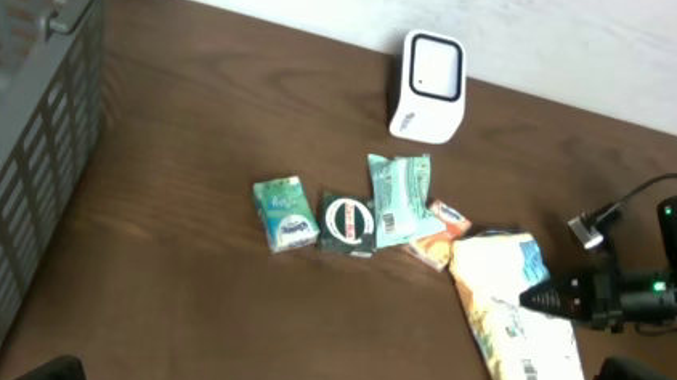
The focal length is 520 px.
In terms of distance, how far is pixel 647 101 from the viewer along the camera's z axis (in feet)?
2.685

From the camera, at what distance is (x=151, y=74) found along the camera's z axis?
620 mm

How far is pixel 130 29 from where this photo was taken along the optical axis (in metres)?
0.644

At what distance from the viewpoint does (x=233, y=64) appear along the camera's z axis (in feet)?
2.184

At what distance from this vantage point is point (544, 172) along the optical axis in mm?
741

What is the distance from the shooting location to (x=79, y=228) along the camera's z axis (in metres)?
0.506

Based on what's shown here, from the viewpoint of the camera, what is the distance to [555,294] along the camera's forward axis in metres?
0.574

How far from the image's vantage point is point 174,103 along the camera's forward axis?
610 mm

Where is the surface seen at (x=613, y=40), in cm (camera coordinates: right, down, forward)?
(38.0, -20.6, 72.3)

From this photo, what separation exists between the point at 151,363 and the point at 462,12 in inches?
22.26

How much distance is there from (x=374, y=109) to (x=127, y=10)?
1.112ft

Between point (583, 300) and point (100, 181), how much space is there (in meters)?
0.522

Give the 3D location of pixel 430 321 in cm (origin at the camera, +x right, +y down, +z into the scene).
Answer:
(10.1, 14.5, 57.2)

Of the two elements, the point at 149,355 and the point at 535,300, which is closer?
the point at 149,355

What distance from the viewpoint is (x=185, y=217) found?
54.6 cm

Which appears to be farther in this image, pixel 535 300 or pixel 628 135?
pixel 628 135

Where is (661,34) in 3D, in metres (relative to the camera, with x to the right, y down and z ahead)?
(0.440, -0.212, 0.711)

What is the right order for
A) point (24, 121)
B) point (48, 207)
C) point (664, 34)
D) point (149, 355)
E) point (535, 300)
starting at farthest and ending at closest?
point (664, 34) > point (535, 300) > point (149, 355) > point (48, 207) > point (24, 121)

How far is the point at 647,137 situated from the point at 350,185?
1.802ft

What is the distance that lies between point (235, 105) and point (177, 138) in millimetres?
86

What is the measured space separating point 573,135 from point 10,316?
0.757m

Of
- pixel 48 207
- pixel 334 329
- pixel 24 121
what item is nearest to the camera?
pixel 24 121

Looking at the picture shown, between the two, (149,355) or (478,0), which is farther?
(478,0)
